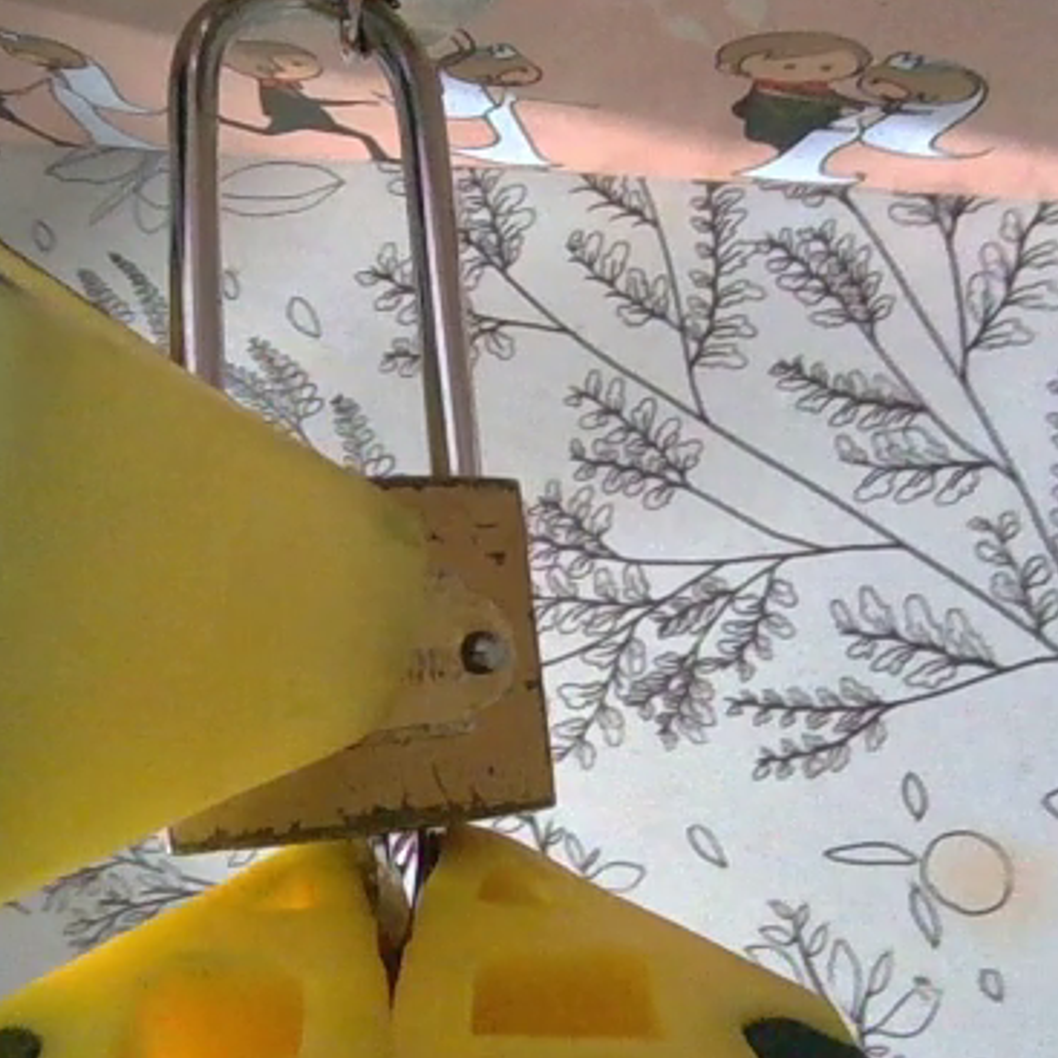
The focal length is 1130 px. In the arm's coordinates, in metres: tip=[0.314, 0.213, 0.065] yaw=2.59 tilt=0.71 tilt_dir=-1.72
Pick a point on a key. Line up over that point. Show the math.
Key: pixel (393, 869)
Going straight down, the gripper lands at: (516, 828)
Offset right in the image ≈ 0.004 m
Offset up in the image ≈ 0.003 m
Image right, in the arm's axes = (cos(yaw), sin(yaw)) = (cos(2.59), sin(2.59)) = (-0.852, 0.524)
Image up, in the arm's axes = (-sin(yaw), cos(yaw)) = (-0.524, -0.852)
Move = offset right * image right + offset up * image up = 0.004 * (-0.852, 0.524) + 0.003 * (-0.524, -0.852) = (-0.005, 0.000) m
New position = tip + move = (0.314, 0.213) + (-0.005, 0.000) = (0.309, 0.213) m
Length of the move = sqrt((-0.005)^2 + 0.000^2) = 0.005 m
Lined up to begin with (within 0.02 m)? 0.005 < 0.02, so yes
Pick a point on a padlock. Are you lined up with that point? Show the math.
Padlock: pixel (410, 655)
Going straight down, the gripper lands at: (516, 828)
Offset right in the image ≈ 0.007 m (as if seen from straight overhead; perspective puts the point's pixel left of the landing spot)
Offset up in the image ≈ 0.019 m
Image right, in the arm's axes = (cos(yaw), sin(yaw)) = (cos(2.59), sin(2.59)) = (-0.852, 0.524)
Image up, in the arm's axes = (-sin(yaw), cos(yaw)) = (-0.524, -0.852)
Move = offset right * image right + offset up * image up = 0.007 * (-0.852, 0.524) + 0.019 * (-0.524, -0.852) = (-0.016, -0.013) m
New position = tip + move = (0.314, 0.213) + (-0.016, -0.013) = (0.298, 0.200) m
Length of the move = sqrt((-0.016)^2 + (-0.013)^2) = 0.021 m
Lined up (within 0.02 m)? 0.021 >= 0.02, so no
